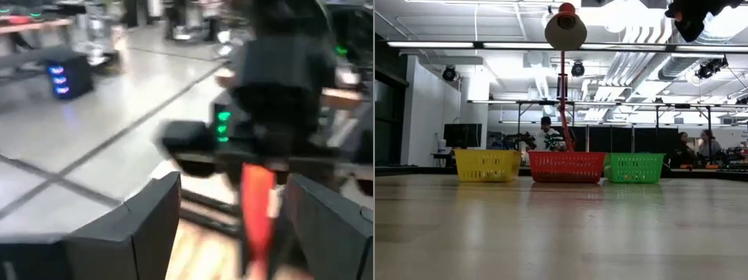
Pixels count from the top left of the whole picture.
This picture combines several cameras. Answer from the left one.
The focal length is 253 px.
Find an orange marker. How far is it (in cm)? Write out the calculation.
Location: (257, 210)
Edge pixels: (244, 220), (271, 222)
Apparent span = sqrt((271 - 244)^2 + (222 - 220)^2) = 27 px
Actual span: about 1.6 cm
Depth = focal length * actual span / apparent span = 253 * 1.6 / 27 = 15.0 cm
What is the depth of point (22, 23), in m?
2.643
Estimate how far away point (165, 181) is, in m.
0.095
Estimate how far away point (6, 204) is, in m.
1.669
